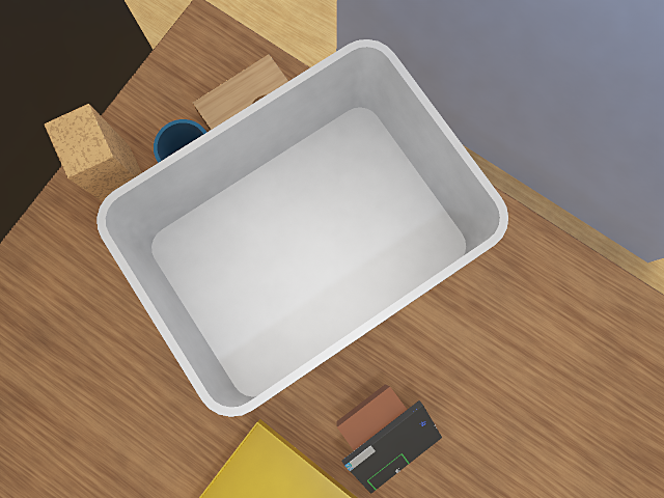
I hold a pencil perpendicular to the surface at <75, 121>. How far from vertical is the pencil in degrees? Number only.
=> 0
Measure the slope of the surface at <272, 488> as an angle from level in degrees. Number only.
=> 0
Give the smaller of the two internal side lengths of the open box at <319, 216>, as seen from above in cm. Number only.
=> 22
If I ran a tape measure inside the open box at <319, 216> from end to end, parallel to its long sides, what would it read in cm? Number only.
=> 31
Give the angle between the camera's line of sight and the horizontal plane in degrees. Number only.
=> 80
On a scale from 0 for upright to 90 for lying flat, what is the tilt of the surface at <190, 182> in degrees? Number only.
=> 0
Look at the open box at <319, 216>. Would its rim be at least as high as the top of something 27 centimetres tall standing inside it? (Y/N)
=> N.
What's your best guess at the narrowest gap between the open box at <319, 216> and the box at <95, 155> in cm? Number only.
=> 4
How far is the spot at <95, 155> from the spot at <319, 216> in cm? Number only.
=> 25
